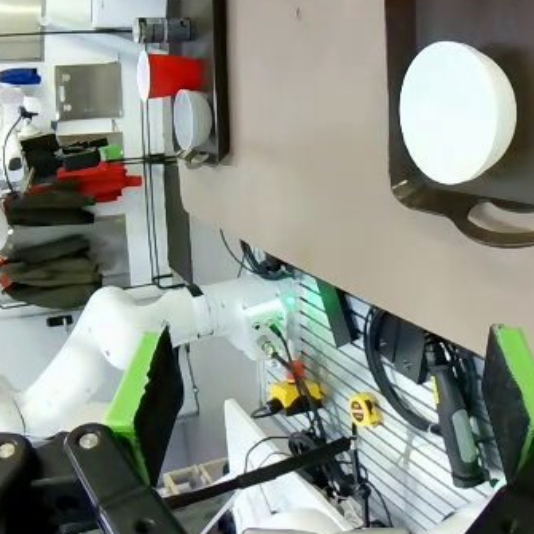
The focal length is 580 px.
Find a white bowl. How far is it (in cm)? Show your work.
Location: (458, 99)
Endpoints: (457, 43), (457, 184)
Span in pixels = 184 - 43 = 141 px
Real span ≈ 10.8 cm
Distance from the camera = focal length × real span / span in pixels = 580 × 10.8 / 141 = 44.4 cm
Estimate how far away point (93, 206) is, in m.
4.172
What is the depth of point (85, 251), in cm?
418.6
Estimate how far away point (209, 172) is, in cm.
111.2
